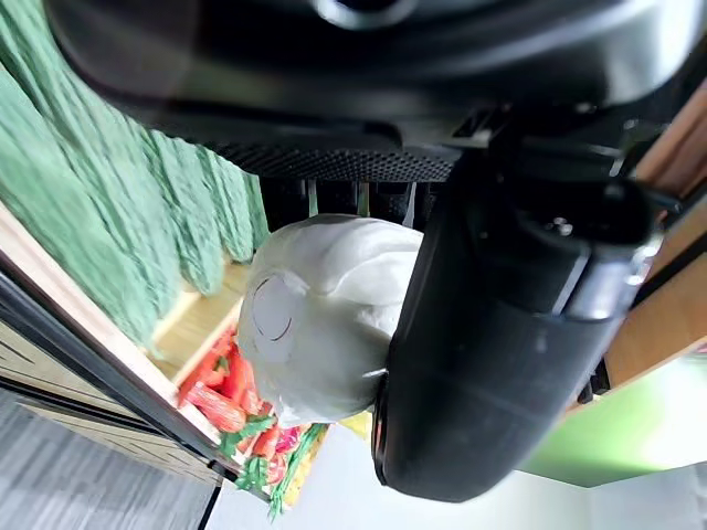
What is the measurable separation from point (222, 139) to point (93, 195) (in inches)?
8.20

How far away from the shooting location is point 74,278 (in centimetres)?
21.5

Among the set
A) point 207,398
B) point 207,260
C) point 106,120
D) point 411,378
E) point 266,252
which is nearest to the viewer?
point 411,378

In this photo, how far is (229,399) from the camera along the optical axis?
448 mm

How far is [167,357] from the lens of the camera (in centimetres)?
34.1

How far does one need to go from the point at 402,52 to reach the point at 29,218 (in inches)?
9.10

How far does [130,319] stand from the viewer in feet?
0.889

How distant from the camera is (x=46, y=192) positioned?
0.180 meters

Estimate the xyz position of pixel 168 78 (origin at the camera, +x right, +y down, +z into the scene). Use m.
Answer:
(-0.028, -0.028, 0.047)

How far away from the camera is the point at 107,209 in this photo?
0.717 ft

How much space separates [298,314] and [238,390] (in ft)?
1.455

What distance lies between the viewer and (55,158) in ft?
0.587

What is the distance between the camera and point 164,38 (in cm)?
4.1

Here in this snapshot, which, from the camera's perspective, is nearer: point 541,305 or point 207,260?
point 541,305

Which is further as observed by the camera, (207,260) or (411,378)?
(207,260)

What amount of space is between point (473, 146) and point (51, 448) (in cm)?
135.2

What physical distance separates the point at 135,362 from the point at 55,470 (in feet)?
3.588

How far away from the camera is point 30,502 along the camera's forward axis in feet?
2.879

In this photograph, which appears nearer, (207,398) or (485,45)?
(485,45)

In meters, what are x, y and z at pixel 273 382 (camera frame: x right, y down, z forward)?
(-0.028, 0.029, 0.094)

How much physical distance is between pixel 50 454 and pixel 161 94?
133.4 cm

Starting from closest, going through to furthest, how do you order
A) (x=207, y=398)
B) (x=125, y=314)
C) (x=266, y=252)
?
(x=266, y=252) → (x=125, y=314) → (x=207, y=398)

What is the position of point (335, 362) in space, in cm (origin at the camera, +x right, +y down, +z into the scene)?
(-0.9, 2.1, 8.5)
